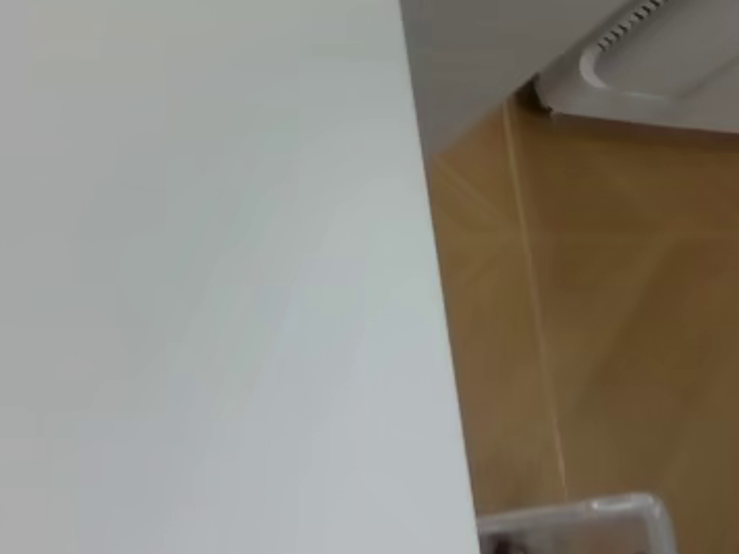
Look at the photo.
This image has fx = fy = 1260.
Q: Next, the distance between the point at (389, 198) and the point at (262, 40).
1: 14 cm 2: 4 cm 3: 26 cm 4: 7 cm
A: 4
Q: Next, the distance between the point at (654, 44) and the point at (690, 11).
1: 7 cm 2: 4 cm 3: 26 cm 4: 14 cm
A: 1
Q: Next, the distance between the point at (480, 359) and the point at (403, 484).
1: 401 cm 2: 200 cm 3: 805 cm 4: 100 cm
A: 4
